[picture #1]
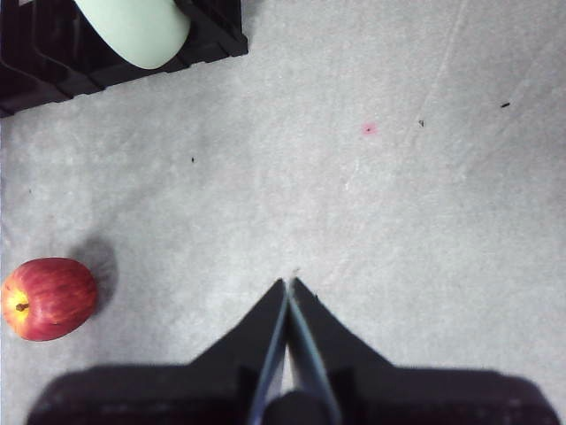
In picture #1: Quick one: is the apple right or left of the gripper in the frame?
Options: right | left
left

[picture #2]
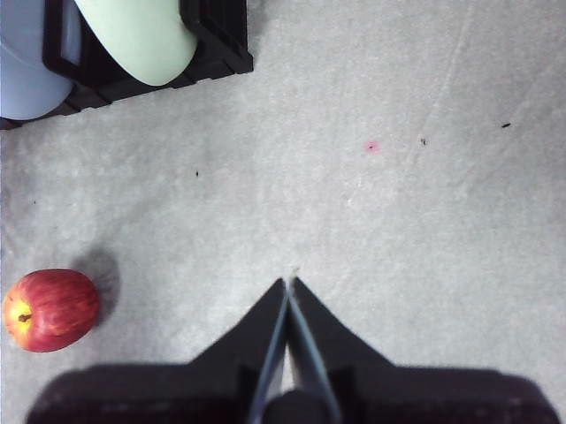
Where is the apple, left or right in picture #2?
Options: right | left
left

